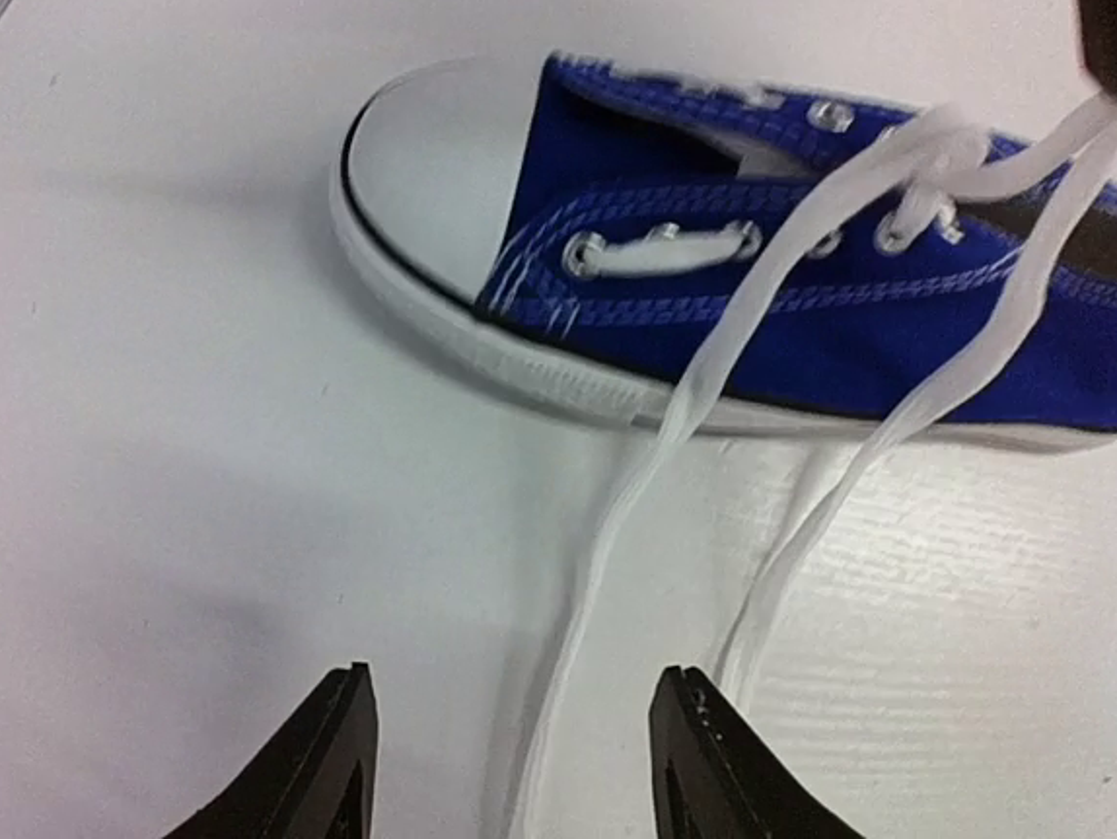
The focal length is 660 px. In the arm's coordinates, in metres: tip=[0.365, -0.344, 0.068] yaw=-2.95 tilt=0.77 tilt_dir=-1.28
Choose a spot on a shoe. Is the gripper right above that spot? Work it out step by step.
Shoe: pixel (695, 322)
Where the gripper would land: (551, 649)
Error right in the picture ≈ 0.036 m
Error up in the picture ≈ 0.074 m
Picture right, in the arm's axes = (cos(yaw), sin(yaw)) = (cos(-2.95), sin(-2.95)) = (-0.982, -0.190)
Picture up, in the arm's axes = (-sin(yaw), cos(yaw)) = (0.190, -0.982)
Move = error right × picture right + error up × picture up = 0.036 × (-0.982, -0.190) + 0.074 × (0.190, -0.982) = (-0.021, -0.080) m
Goal = tip + move = (0.365, -0.344) + (-0.021, -0.080) = (0.344, -0.424) m
Distance to move = √((-0.021)² + (-0.080)²) = 0.083 m
Lined up (within 0.02 m)? 0.083 ≥ 0.02, so no
